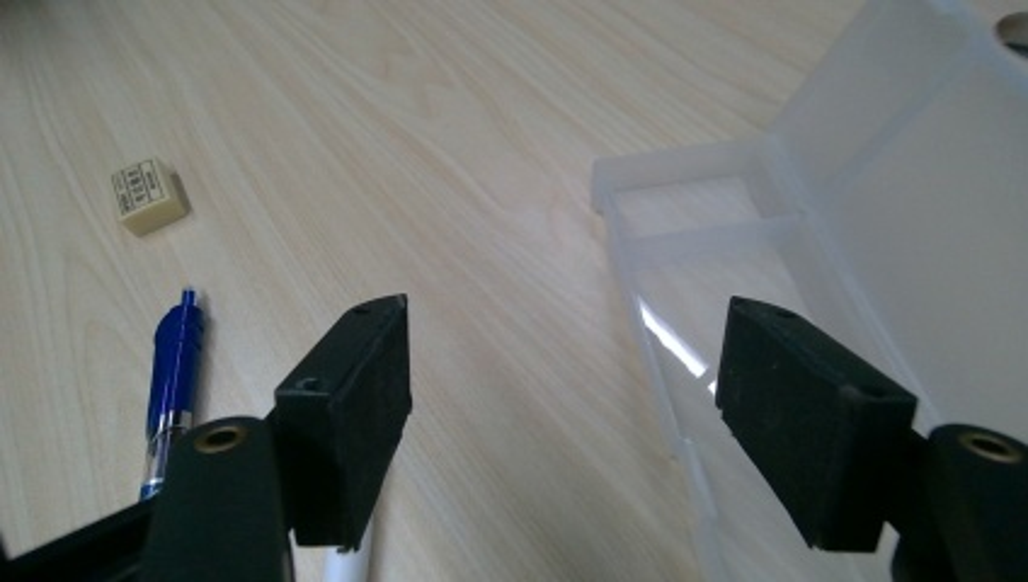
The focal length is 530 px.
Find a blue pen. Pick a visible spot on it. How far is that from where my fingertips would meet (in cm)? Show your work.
Where the fingertips would meet: at (555, 321), depth ≈ 11.2 cm
Blue pen: at (180, 331), depth ≈ 19.4 cm
Forward = object depth - fingertip depth = 19.4 - 11.2 = 8.2 cm
Right of the fingertips ≈ -13.2 cm
Down from the fingertips ≈ 0.8 cm
Total distance = sqrt(forward^2 + right^2 + down^2) = sqrt(8.2^2 + (-13.2)^2 + 0.8^2) = 15.6 cm
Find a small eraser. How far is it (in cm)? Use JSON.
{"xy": [151, 200], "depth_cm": 22.5}
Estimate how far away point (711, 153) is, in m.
0.239
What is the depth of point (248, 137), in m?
0.262
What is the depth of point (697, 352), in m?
0.192
